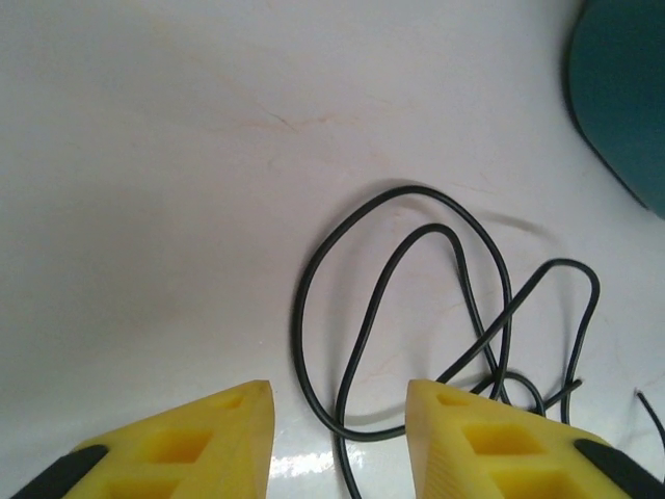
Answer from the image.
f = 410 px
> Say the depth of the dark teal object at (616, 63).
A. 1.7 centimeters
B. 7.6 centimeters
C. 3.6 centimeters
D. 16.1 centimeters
D. 16.1 centimeters
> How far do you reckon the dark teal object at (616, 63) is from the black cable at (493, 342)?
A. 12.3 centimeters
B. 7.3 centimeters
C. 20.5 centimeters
A. 12.3 centimeters
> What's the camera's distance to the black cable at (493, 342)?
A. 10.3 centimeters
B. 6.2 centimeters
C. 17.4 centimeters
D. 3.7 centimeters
C. 17.4 centimeters
